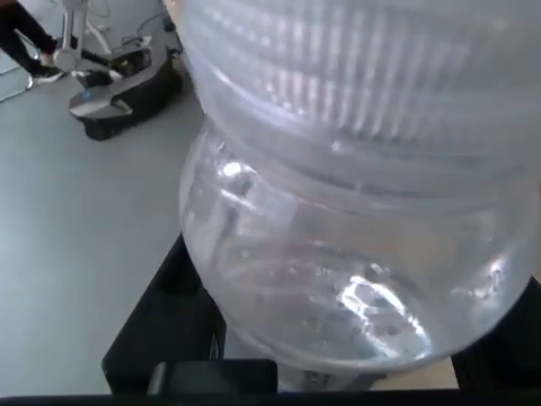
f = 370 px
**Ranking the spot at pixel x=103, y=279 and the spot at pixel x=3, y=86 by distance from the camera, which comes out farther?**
the spot at pixel x=3, y=86

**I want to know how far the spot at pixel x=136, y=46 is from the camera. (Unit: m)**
around 2.17 m

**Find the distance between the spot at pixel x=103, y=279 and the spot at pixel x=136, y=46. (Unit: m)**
around 1.40 m

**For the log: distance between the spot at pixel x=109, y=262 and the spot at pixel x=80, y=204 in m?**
around 0.42 m

